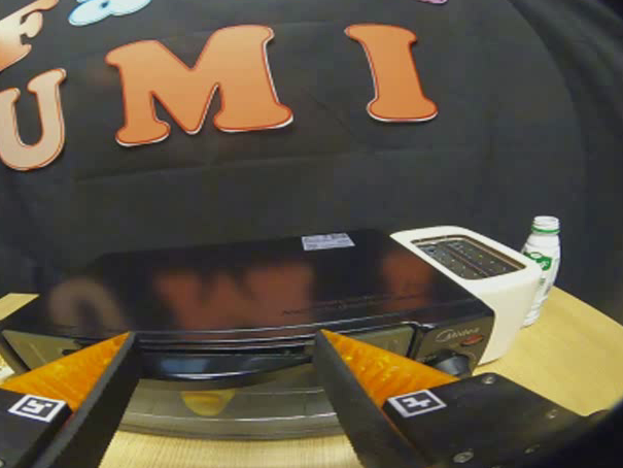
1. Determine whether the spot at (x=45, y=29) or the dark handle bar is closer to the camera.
The dark handle bar
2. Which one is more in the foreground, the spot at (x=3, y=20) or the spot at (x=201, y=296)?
The spot at (x=201, y=296)
